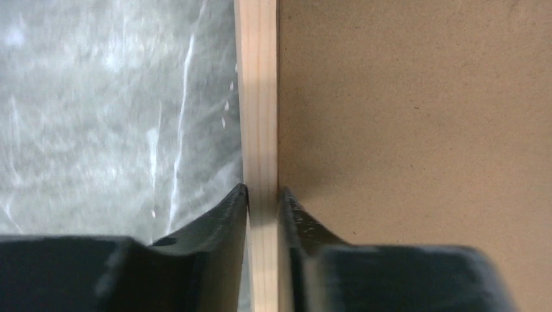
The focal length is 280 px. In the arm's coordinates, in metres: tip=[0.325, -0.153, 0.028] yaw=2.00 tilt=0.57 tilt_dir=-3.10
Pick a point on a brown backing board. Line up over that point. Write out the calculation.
Brown backing board: at (414, 94)
Going straight down, the gripper lands at: (263, 190)
Gap right in the image ≈ 0.084 m
Gap up in the image ≈ 0.049 m
Image right, in the arm's axes = (cos(yaw), sin(yaw)) = (cos(2.00), sin(2.00)) = (-0.416, 0.909)
Image up, in the arm's axes = (-sin(yaw), cos(yaw)) = (-0.909, -0.416)
Move = gap right × image right + gap up × image up = 0.084 × (-0.416, 0.909) + 0.049 × (-0.909, -0.416) = (-0.079, 0.056) m
Target = tip + move = (0.325, -0.153) + (-0.079, 0.056) = (0.246, -0.097) m
Length of the move = √((-0.079)² + 0.056²) = 0.097 m
Lined up to begin with (within 0.02 m)? 0.097 ≥ 0.02, so no
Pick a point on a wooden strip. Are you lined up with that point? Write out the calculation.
Wooden strip: at (254, 35)
Going straight down, the gripper lands at: (263, 190)
Gap right in the image ≈ -0.005 m
Gap up in the image ≈ 0.075 m
Image right, in the arm's axes = (cos(yaw), sin(yaw)) = (cos(2.00), sin(2.00)) = (-0.416, 0.909)
Image up, in the arm's axes = (-sin(yaw), cos(yaw)) = (-0.909, -0.416)
Move = gap right × image right + gap up × image up = -0.005 × (-0.416, 0.909) + 0.075 × (-0.909, -0.416) = (-0.066, -0.036) m
Target = tip + move = (0.325, -0.153) + (-0.066, -0.036) = (0.259, -0.189) m
Length of the move = √((-0.066)² + (-0.036)²) = 0.075 m
Lined up (within 0.02 m)? 0.075 ≥ 0.02, so no
